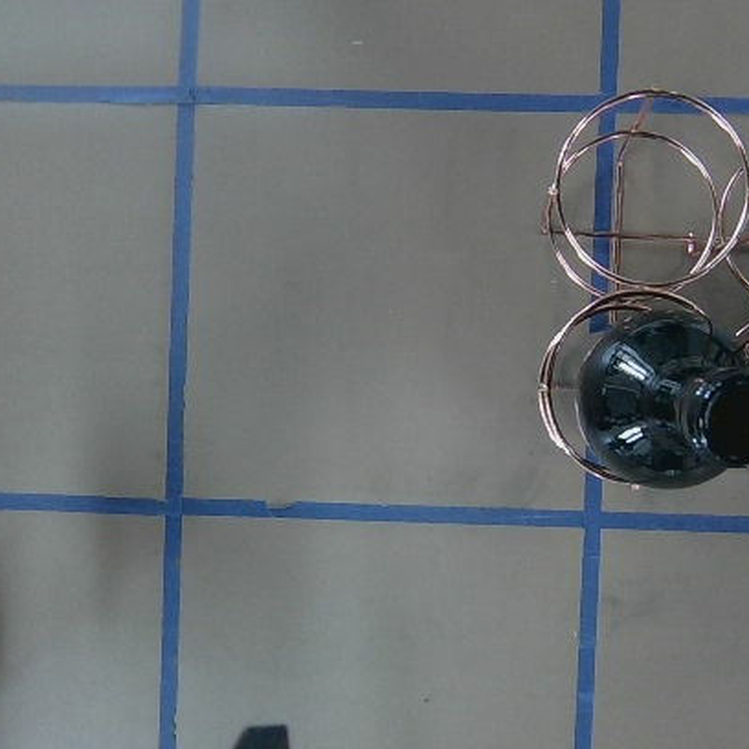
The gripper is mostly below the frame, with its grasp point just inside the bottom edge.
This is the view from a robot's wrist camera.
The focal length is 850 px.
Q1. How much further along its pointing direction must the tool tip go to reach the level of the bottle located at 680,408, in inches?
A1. Around 4.0 in.

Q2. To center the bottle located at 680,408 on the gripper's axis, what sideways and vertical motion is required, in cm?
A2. 4.8 cm to the right / 5.5 cm up.

